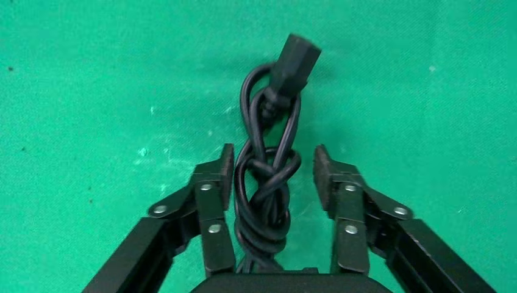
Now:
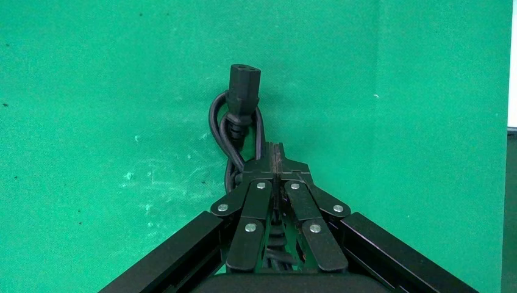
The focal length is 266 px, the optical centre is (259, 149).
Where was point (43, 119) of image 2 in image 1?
[50, 86]
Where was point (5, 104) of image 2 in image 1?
[10, 68]
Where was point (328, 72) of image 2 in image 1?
[375, 39]
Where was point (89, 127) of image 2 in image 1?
[100, 96]
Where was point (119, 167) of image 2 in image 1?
[133, 142]
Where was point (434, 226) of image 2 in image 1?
[487, 224]
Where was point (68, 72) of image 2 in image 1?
[77, 32]
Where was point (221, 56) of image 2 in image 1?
[251, 17]
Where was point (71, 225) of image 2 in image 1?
[80, 203]
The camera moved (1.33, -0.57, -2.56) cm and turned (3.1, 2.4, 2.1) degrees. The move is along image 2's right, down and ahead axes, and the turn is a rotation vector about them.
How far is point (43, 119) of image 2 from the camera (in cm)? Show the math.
Same point in image 1: (50, 86)
Lens distortion: small
Corrected for the turn = (50, 86) rotated by (-3.1, -2.4, -2.1) degrees = (32, 107)
Parallax in y = 107 - 119 = -12 px
Pixels from centre = 107 - 149 = -42 px
Depth = (focal length × move down - pixels from centre × move ahead) / parallax = (266 × (-0.57) - (-42) × (-2.56)) / (-12) = (-151.62 - 107.52) / (-12) = -259.14 / (-12) = 21.6 cm
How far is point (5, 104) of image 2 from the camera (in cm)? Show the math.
Same point in image 1: (10, 68)
Lens distortion: small
Corrected for the turn = (10, 68) rotated by (-3.1, -2.4, -2.1) degrees = (-11, 90)
Parallax in x = -11 - 5 = -16 px
Pixels from centre = -11 - 259 = -270 px
Depth = (focal length × move right - pixels from centre × move ahead) / parallax = (266 × 1.33 - (-270) × (-2.56)) / (-16) = (353.78 - 691.2) / (-16) = -337.42 / (-16) = 21.1 cm
